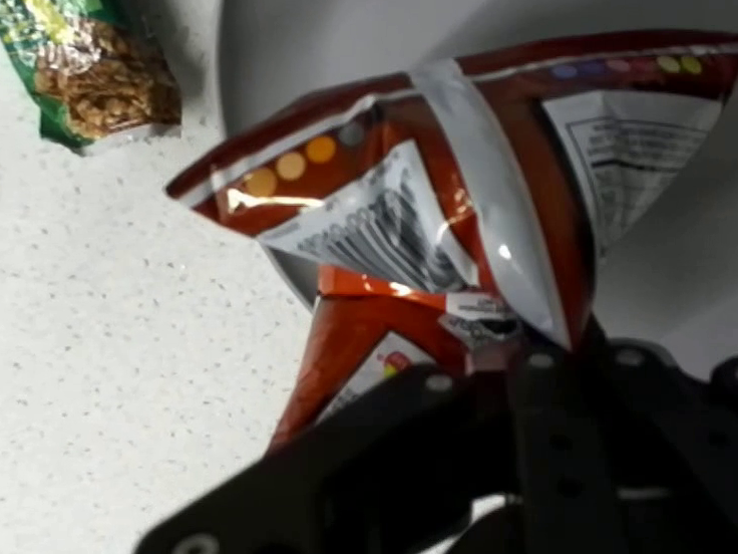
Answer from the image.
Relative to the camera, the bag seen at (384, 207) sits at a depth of 14.2 cm.
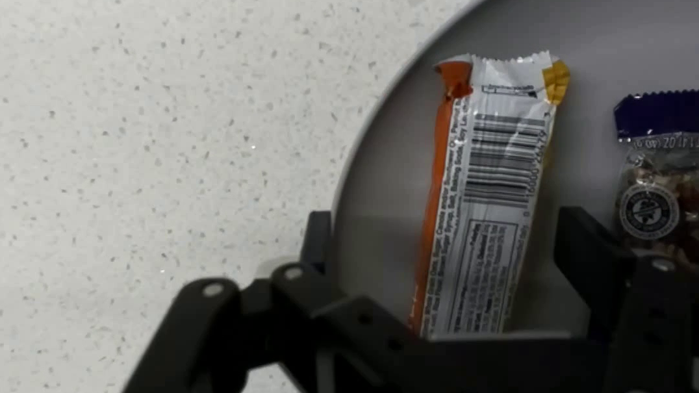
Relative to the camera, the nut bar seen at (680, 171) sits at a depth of 17.0 cm.
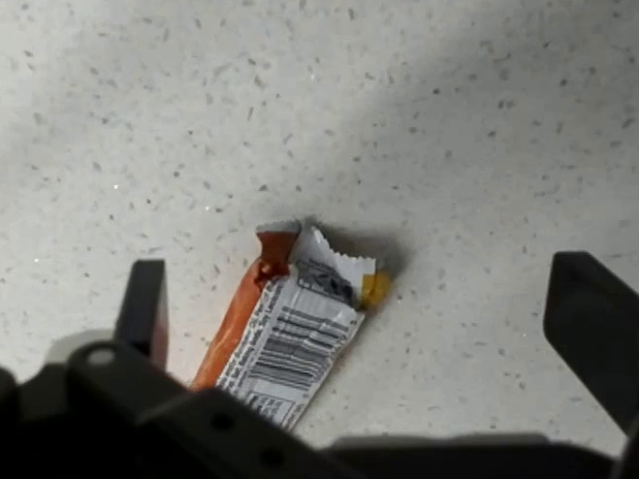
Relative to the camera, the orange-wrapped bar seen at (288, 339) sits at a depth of 25.2 cm.
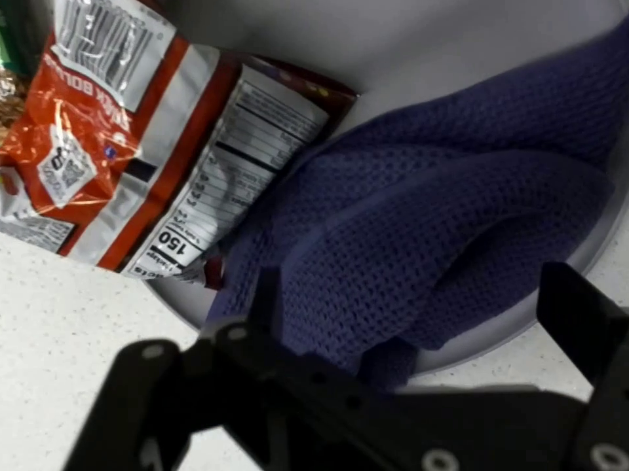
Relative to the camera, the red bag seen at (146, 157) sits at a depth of 18.1 cm.
